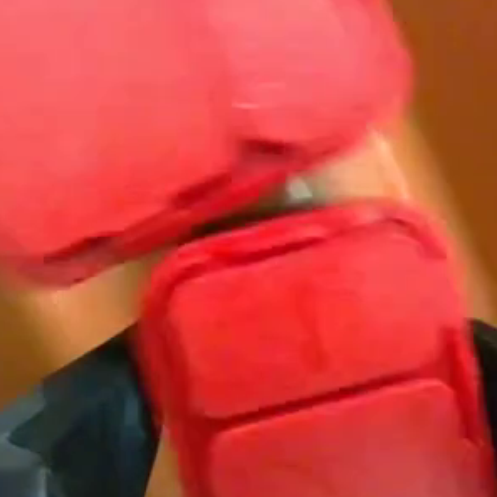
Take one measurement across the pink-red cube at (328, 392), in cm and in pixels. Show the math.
Actual size: about 4.4 cm
Endpoints: (164, 426), (475, 362)
Size in the image = sqrt((475 - 164)^2 + (426 - 362)^2) = 318 px
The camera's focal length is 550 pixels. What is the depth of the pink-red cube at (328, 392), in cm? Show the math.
Depth = focal length * actual size / size in the image = 550 * 4.4 / 318 = 7.6 cm
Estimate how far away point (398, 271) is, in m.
0.074
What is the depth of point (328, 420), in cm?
7.4
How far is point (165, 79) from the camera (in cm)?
6.8
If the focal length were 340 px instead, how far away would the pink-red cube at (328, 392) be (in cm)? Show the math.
Depth = focal length * actual size / size in the image = 340 * 4.4 / 318 = 4.7 cm
